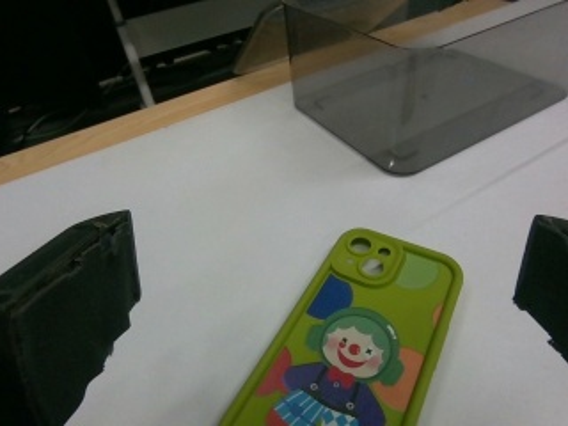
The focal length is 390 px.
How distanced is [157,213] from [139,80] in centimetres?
145.8

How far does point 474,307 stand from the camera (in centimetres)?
21.1

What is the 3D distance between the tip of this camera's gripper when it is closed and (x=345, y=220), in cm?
15.9

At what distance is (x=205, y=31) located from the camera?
5.255 feet

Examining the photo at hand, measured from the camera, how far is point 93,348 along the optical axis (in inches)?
2.82

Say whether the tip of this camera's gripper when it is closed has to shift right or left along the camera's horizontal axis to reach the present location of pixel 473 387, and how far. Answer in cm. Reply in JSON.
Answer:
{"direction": "right", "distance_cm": 7.8}

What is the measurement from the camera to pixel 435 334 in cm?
19.0

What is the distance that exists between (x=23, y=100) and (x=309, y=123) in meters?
1.693

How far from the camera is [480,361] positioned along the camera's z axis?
0.622ft

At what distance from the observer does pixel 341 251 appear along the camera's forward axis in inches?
9.21

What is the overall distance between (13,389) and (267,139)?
0.312 m

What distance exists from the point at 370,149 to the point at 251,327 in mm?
171

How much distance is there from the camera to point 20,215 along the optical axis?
30.9cm

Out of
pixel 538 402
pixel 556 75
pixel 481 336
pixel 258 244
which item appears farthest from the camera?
pixel 556 75

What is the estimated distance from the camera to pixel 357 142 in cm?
31.9

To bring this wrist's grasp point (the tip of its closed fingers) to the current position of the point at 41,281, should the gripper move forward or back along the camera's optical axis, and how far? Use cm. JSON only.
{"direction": "back", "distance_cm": 5.2}

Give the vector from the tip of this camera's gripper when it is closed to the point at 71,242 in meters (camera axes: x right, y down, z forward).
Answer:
(-0.051, -0.002, -0.041)

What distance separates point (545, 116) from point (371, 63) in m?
0.191

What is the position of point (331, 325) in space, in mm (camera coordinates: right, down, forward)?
(24, 58, 199)

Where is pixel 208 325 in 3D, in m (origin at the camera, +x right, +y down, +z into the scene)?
(-0.043, 0.064, 0.221)

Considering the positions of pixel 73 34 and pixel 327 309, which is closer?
pixel 327 309

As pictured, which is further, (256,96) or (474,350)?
(256,96)

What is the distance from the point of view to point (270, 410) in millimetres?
172

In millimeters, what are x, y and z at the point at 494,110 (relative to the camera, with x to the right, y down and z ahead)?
(168, -81, 303)

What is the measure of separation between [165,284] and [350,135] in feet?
0.621

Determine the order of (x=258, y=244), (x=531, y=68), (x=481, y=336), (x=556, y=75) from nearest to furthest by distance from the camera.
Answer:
(x=481, y=336) < (x=258, y=244) < (x=531, y=68) < (x=556, y=75)

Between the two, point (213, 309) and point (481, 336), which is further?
point (213, 309)
